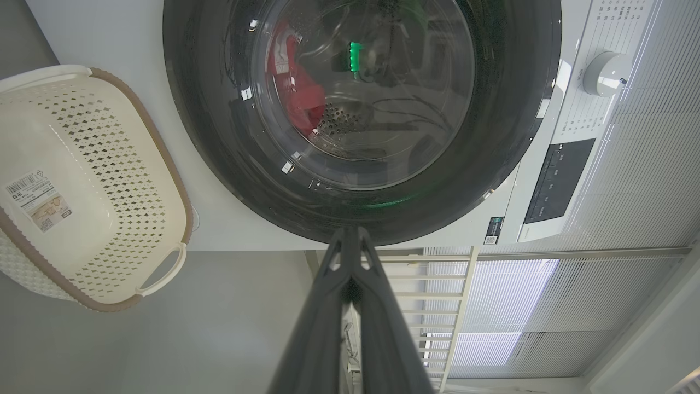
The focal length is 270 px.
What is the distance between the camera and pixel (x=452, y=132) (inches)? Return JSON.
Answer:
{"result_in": 15.2}
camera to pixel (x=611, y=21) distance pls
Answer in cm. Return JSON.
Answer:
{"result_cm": 31.2}
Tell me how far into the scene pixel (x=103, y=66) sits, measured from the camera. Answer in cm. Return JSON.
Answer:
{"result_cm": 37.6}
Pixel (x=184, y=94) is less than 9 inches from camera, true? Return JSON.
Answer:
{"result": false}
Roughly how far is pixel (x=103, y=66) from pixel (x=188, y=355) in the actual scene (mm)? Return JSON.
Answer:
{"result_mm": 665}
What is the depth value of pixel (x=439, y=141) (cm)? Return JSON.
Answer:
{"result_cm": 40.2}
